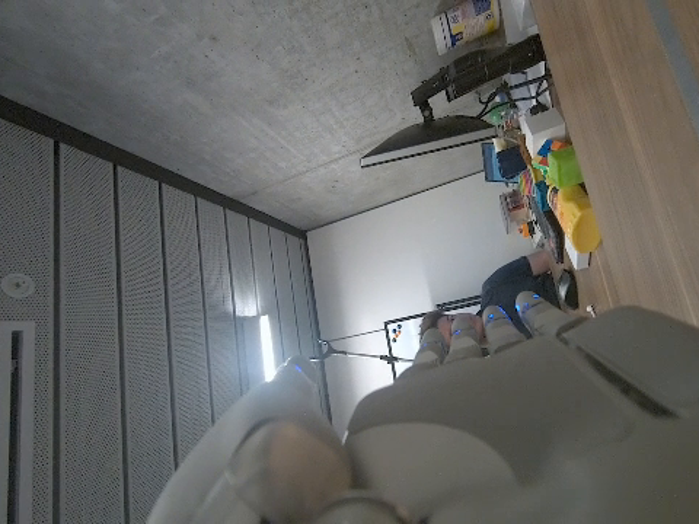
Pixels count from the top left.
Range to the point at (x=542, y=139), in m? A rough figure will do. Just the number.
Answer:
0.7
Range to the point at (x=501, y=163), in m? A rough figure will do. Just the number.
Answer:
1.1
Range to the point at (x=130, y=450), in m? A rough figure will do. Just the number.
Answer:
1.3
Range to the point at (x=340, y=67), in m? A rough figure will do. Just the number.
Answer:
1.3
